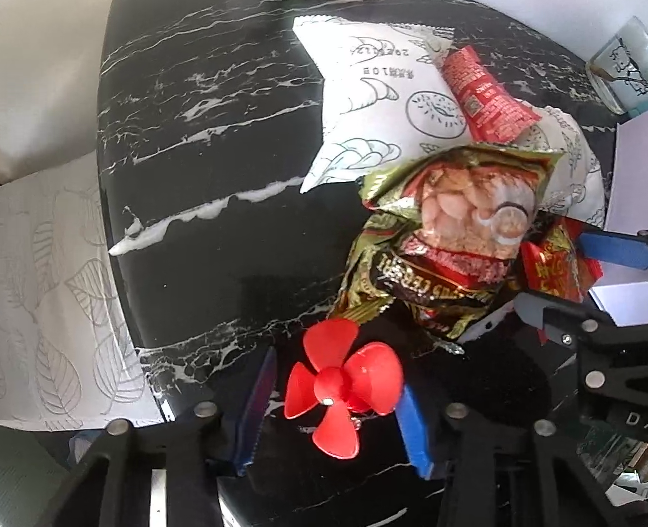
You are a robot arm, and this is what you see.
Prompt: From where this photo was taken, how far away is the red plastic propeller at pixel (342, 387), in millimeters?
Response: The depth is 100 millimeters.

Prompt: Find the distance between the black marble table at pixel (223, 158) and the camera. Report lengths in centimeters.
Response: 13.4 centimeters, roughly.

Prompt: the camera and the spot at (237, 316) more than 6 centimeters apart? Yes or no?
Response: yes

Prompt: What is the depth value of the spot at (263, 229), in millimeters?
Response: Somewhere near 132 millimeters.

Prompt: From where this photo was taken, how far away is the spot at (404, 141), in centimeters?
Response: 10.9 centimeters, roughly.

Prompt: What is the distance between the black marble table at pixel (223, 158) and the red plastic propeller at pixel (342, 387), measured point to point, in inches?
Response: Roughly 4.4 inches.

